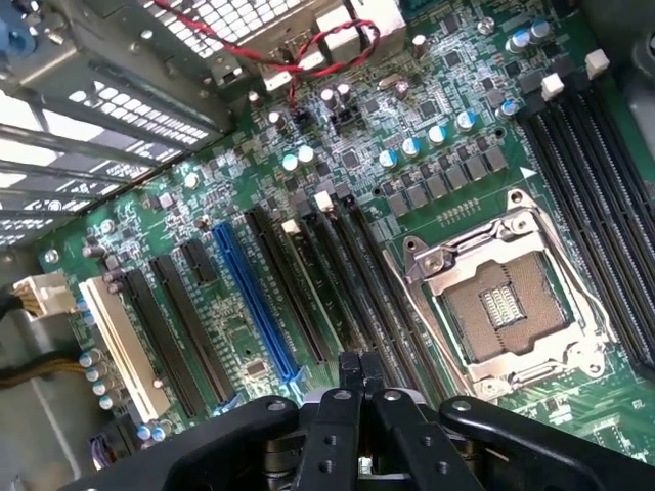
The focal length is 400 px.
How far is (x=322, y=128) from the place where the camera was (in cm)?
21.0

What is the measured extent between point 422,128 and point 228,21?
4.01 inches

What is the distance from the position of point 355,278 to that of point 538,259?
0.298 feet

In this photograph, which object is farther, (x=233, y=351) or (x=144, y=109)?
(x=233, y=351)

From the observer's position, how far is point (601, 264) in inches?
7.54

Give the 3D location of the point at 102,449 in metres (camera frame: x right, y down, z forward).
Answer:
(-0.118, 0.105, 0.210)

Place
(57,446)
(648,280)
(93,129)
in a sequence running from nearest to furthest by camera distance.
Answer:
(93,129) → (648,280) → (57,446)

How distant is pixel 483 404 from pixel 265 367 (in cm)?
14.4

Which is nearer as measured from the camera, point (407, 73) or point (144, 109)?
point (144, 109)

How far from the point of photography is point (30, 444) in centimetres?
19.9

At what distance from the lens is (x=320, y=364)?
210 mm

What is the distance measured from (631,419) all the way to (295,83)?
23.8 cm

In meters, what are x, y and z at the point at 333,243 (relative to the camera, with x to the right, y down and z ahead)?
(0.003, -0.003, 0.211)

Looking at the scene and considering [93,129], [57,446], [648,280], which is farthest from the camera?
[57,446]

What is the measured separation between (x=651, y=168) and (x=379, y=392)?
175mm

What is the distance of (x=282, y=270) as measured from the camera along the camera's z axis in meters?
0.21

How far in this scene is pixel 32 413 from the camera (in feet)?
0.68

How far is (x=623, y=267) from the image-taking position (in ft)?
0.62

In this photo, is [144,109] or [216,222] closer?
[144,109]

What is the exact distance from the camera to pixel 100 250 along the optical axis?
0.23m

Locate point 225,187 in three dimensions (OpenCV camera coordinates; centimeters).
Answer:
(-5.5, -3.4, 22.1)

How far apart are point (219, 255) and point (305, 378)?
0.08m

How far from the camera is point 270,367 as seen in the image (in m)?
0.23
